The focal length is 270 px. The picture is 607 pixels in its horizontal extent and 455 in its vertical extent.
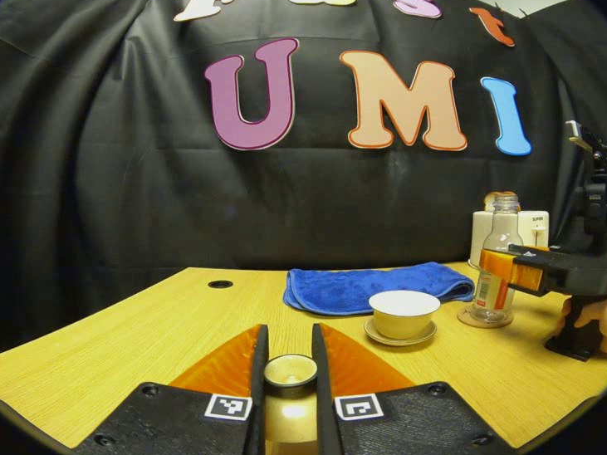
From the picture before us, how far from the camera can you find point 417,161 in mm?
608

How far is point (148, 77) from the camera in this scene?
22.01 inches

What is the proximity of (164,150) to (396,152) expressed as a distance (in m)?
0.60

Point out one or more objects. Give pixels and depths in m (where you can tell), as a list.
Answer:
- wooden table (150, 330): 0.273 m
- small round teacup lid (291, 371): 0.103 m
- bottle (491, 295): 0.270 m
- folded blue cloth (379, 287)
- white teacup (403, 311): 0.267 m

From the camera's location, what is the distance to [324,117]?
59.7 centimetres

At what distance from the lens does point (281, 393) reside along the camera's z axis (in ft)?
0.29

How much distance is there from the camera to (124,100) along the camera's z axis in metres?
0.53

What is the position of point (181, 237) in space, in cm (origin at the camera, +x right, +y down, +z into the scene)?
(-31.7, 3.4, 64.0)

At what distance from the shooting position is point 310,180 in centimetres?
62.3

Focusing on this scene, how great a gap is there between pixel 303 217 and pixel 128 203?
0.45 m

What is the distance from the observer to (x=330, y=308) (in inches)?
15.04

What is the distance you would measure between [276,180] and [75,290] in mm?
624

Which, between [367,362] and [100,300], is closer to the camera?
[367,362]

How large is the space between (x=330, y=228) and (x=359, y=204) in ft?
0.31

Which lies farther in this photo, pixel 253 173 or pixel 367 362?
pixel 253 173

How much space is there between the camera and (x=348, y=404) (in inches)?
2.67

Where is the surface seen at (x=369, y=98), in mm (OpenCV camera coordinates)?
(171, -362, 576)
